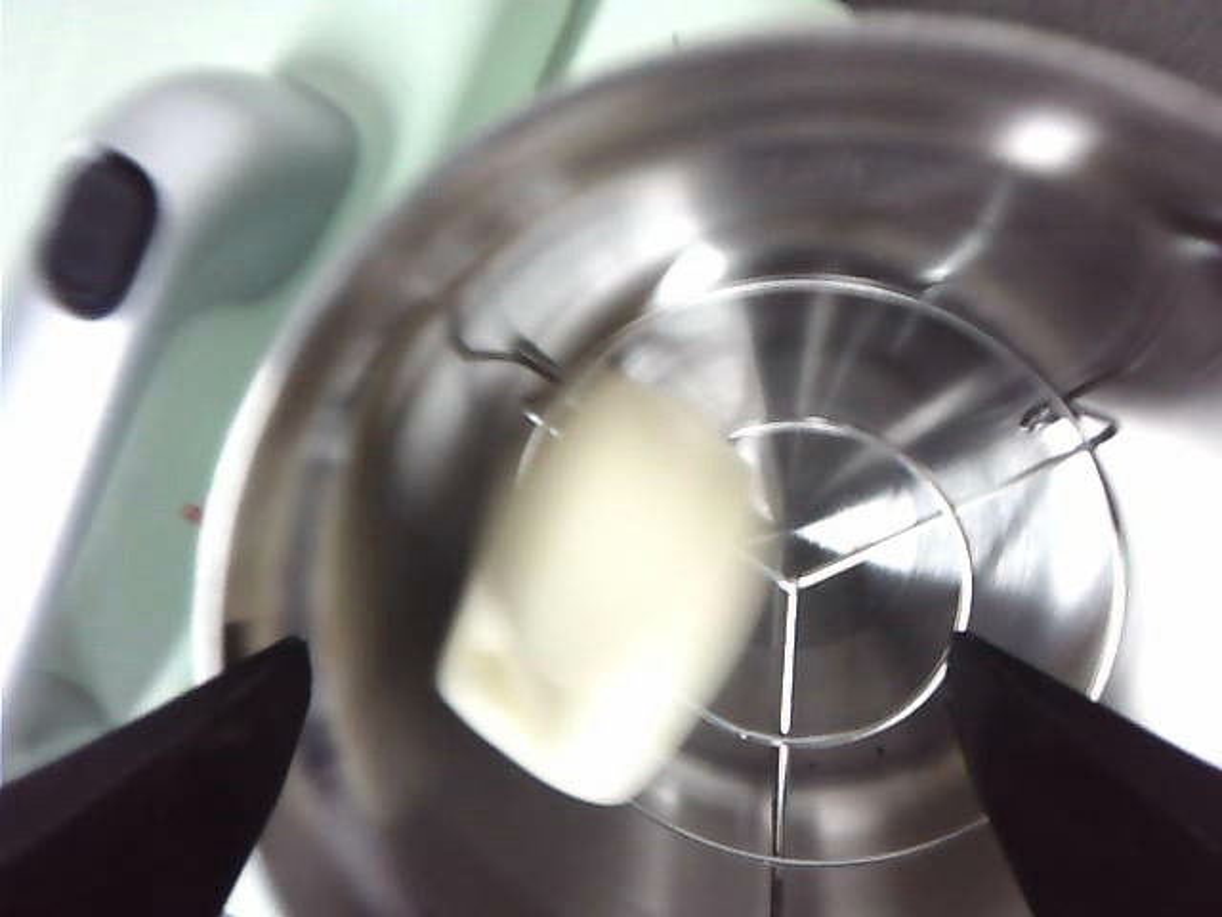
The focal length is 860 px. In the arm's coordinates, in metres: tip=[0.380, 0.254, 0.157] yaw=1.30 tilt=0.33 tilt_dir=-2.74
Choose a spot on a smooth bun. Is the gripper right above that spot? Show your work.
Smooth bun: at (604, 583)
Spot straight below the gripper: (633, 662)
Offset right in the picture ≈ -0.004 m
Offset up in the picture ≈ 0.012 m
Picture right, in the arm's axes = (cos(yaw), sin(yaw)) = (cos(1.30), sin(1.30)) = (0.267, 0.964)
Picture up, in the arm's axes = (-sin(yaw), cos(yaw)) = (-0.964, 0.267)
Move = offset right × picture right + offset up × picture up = -0.004 × (0.267, 0.964) + 0.012 × (-0.964, 0.267) = (-0.013, -0.001) m
Goal = tip + move = (0.380, 0.254) + (-0.013, -0.001) = (0.367, 0.253) m
Distance to move = √((-0.013)² + (-0.001)²) = 0.013 m
Lined up (within 0.02 m)? 0.013 < 0.02, so yes
